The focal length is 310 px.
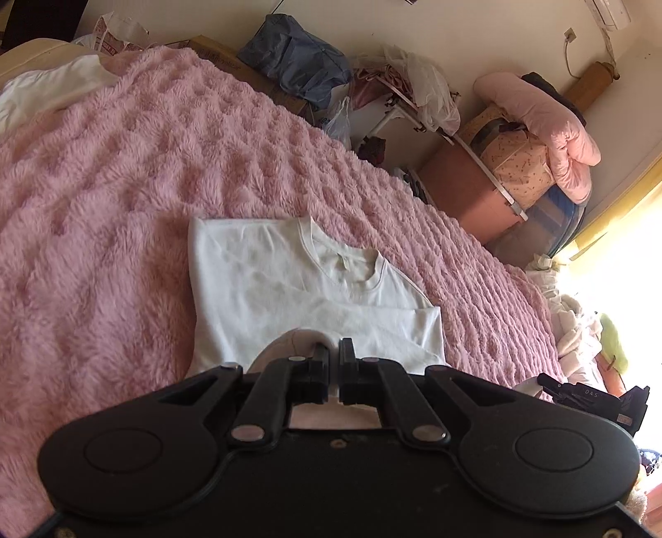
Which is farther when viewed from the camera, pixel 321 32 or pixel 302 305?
pixel 321 32

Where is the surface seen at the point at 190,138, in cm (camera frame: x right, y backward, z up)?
(-24.5, -43.0, 21.5)

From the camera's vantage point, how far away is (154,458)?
4.5 centimetres

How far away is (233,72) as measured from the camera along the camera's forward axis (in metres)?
1.172

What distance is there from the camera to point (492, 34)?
4.076 feet

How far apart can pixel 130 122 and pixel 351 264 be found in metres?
0.449

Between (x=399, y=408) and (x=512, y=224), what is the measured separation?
1.851m

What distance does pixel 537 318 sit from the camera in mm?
1229

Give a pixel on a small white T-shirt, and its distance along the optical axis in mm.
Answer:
[290,290], 410 mm

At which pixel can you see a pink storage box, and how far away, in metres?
(464, 186), 1.530 metres

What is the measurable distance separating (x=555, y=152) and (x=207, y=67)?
1468 mm

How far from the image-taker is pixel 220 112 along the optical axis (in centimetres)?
53.9

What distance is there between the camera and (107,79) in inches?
14.32

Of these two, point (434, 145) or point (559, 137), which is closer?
point (559, 137)

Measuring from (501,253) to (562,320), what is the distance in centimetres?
57.6

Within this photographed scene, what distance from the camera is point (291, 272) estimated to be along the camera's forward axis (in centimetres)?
43.7

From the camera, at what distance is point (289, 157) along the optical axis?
644 mm

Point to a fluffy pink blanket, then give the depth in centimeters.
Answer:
(104, 186), 28.5 centimeters

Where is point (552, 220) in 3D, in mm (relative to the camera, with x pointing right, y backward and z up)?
(1228, -1469, 286)

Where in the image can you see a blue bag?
(296,58)

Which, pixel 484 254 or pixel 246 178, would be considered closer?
pixel 246 178
